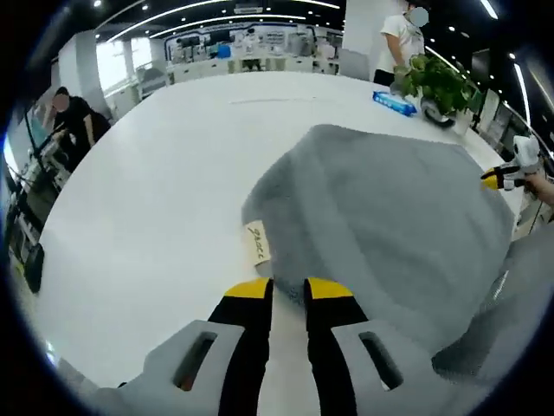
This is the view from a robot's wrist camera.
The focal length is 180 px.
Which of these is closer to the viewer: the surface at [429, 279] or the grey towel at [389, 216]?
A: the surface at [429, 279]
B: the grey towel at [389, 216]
A: the surface at [429, 279]
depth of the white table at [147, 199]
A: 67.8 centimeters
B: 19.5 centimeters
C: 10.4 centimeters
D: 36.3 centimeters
B: 19.5 centimeters
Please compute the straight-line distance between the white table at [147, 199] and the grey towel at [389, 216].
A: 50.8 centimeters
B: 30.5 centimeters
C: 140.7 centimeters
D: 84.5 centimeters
B: 30.5 centimeters
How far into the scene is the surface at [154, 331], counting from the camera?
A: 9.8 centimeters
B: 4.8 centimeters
A: 9.8 centimeters
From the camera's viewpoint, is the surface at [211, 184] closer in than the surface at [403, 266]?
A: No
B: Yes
A: No
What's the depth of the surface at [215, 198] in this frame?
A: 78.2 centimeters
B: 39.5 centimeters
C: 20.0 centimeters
C: 20.0 centimeters
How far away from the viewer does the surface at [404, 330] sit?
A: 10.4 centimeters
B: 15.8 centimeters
A: 10.4 centimeters
